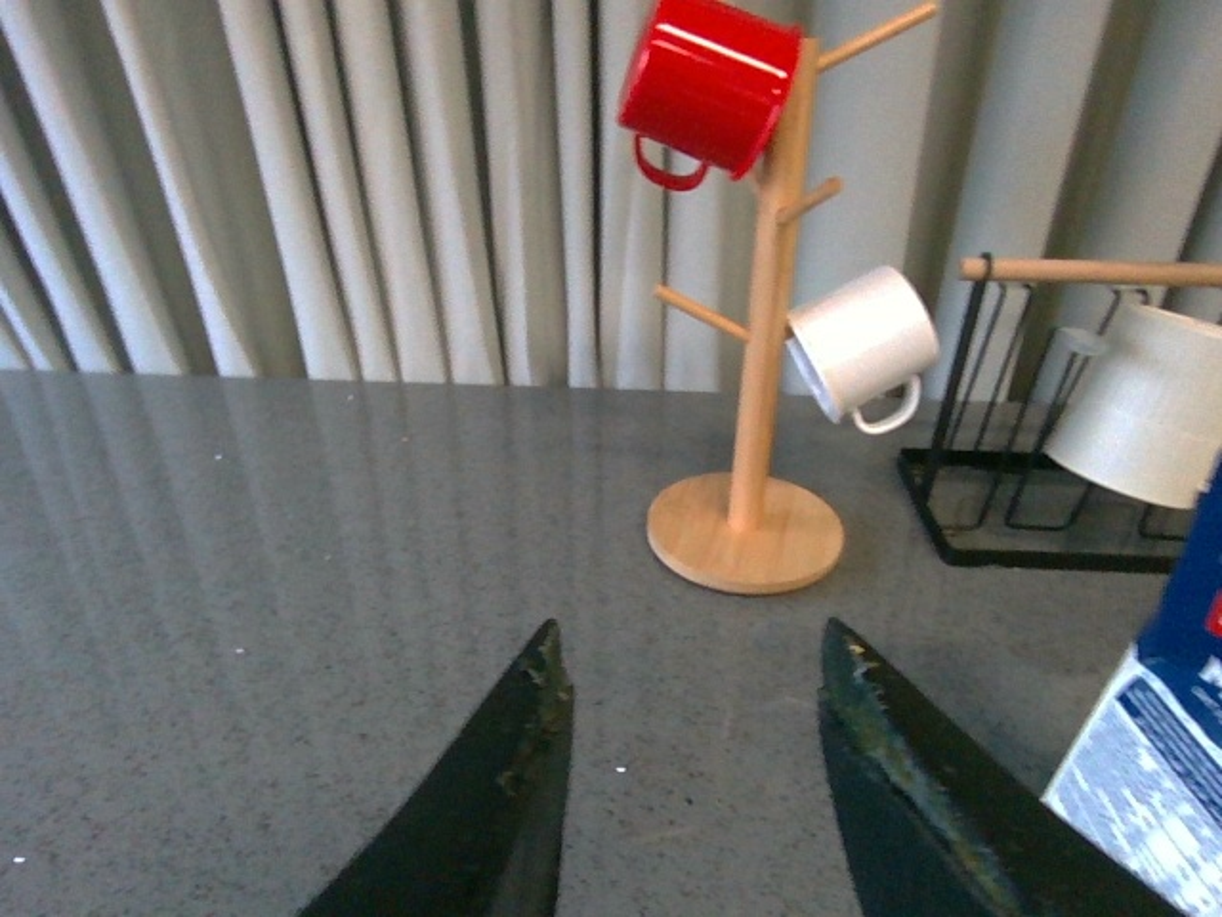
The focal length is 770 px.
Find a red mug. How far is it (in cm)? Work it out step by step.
Location: (709, 86)
Edge pixels: (629, 71), (777, 124)
Apparent size = sqrt((777 - 629)^2 + (124 - 71)^2) = 157 px
Actual size: about 6.9 cm
Depth = focal length * actual size / apparent size = 770 * 6.9 / 157 = 33.8 cm
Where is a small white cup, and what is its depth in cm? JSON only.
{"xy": [863, 344], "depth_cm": 41.2}
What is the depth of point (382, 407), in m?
0.684
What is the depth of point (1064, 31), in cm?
53.1
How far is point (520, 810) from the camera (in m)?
0.068
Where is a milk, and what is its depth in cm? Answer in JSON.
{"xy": [1146, 755], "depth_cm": 24.7}
